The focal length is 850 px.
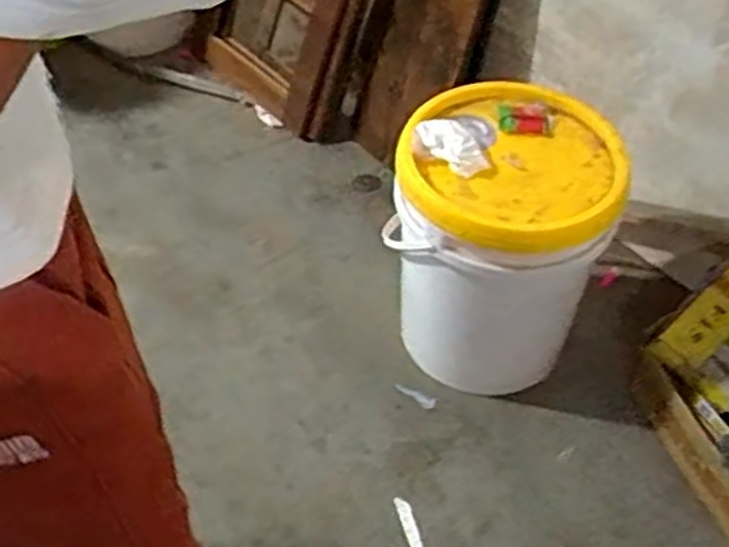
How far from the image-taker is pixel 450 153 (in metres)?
1.144

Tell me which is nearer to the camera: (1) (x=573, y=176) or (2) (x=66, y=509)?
(2) (x=66, y=509)

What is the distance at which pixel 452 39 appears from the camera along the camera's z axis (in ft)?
4.868

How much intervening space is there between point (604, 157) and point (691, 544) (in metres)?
0.563

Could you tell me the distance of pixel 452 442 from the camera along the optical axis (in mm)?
1307

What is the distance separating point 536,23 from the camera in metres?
1.466

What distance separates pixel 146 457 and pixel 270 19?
54.49 inches

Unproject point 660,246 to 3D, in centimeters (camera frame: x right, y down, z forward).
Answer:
(52.6, -4.8, 148.2)

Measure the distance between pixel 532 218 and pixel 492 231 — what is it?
5.7cm

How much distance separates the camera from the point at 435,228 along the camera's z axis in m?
1.078

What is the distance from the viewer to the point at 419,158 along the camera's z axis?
3.758 feet

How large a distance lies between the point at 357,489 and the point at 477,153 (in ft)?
1.709

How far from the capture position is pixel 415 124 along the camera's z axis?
116.3 centimetres

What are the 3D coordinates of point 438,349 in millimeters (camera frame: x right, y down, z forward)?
(112, 115, 1287)

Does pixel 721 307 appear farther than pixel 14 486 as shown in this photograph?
Yes

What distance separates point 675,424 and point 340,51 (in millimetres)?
900

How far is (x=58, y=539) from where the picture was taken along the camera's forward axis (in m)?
0.551

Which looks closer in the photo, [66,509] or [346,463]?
[66,509]

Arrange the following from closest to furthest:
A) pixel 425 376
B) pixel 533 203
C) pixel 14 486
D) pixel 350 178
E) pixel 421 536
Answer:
pixel 14 486 < pixel 533 203 < pixel 421 536 < pixel 425 376 < pixel 350 178

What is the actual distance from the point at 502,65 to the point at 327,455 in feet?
2.343

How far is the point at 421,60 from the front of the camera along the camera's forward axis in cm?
153.7

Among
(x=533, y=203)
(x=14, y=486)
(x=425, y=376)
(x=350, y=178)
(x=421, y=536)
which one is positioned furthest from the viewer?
(x=350, y=178)

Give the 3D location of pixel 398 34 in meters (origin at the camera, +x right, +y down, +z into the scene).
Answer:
(0.063, -0.437, 1.543)
